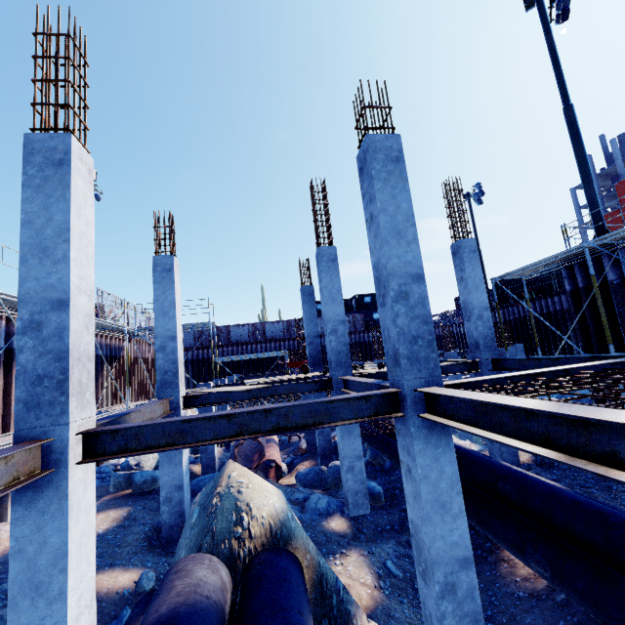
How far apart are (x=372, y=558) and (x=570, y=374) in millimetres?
6273

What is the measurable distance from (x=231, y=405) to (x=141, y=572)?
1515cm

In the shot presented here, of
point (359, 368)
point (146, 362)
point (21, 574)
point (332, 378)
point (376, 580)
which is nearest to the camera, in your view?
point (21, 574)

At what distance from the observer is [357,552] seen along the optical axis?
26.0 ft

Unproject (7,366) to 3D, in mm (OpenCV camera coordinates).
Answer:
(-10086, 1791, 10328)

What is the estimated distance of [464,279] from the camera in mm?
10766

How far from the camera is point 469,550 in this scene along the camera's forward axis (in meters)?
4.27

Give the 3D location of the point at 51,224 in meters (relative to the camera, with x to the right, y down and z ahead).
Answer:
(-3.52, -1.19, 4.21)

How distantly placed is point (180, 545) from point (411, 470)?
17.4 feet

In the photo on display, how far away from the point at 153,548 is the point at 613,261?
16.1 meters

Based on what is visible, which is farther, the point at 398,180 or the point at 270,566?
the point at 398,180

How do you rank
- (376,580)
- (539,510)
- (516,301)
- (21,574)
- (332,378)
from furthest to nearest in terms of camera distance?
(516,301), (332,378), (376,580), (539,510), (21,574)

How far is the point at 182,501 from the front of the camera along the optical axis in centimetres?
828

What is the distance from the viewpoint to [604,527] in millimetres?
4297

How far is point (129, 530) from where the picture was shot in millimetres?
8625

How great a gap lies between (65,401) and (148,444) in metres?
1.14

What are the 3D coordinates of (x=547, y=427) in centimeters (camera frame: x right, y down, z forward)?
(192, 94, 256)

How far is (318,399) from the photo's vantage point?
15.0ft

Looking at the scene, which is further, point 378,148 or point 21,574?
point 378,148

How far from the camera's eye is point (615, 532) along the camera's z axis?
4160mm

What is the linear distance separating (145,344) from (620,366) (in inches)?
953

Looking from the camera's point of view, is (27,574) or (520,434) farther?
(27,574)

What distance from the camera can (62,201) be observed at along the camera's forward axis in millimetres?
4285
